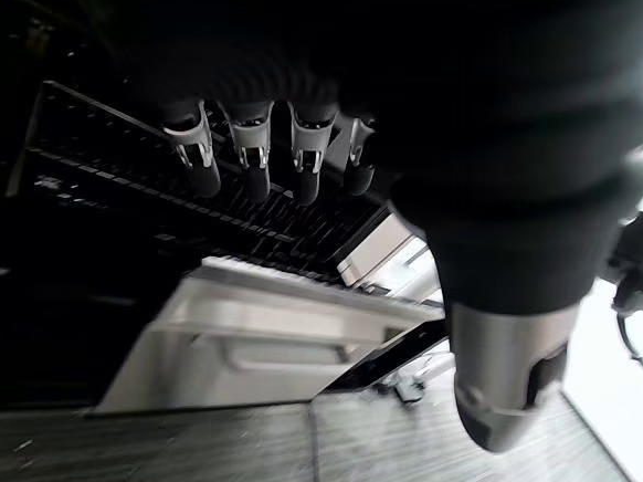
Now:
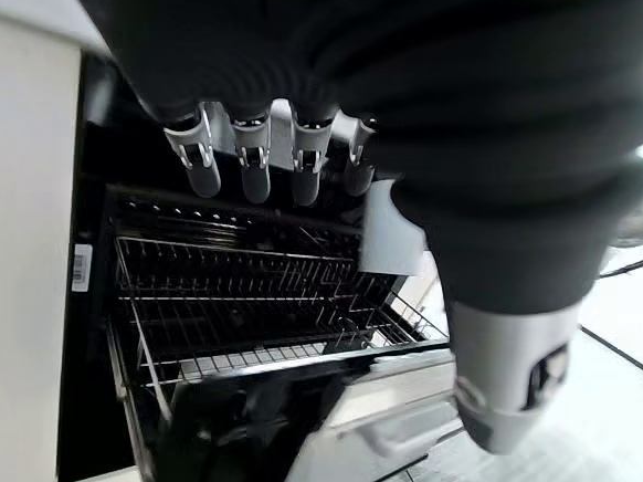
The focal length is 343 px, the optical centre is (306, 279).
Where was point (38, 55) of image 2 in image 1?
out of view
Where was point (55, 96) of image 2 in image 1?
out of view
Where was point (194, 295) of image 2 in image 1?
[121, 175]
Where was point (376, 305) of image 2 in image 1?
[318, 254]
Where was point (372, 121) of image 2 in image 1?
on the gripper
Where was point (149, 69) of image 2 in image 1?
on the gripper
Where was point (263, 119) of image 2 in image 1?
on the gripper
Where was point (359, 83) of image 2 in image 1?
on the gripper
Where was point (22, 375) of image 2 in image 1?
out of view
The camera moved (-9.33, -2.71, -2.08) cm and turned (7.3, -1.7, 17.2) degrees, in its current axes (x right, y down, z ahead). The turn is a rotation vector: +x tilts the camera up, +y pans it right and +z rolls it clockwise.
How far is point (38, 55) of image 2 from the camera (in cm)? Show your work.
In image 1: out of view, so can't triangulate
Depth by eye ≈ 25.3 cm
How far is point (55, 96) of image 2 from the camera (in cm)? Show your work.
In image 1: out of view, so can't triangulate
Depth by eye ≈ 27.2 cm
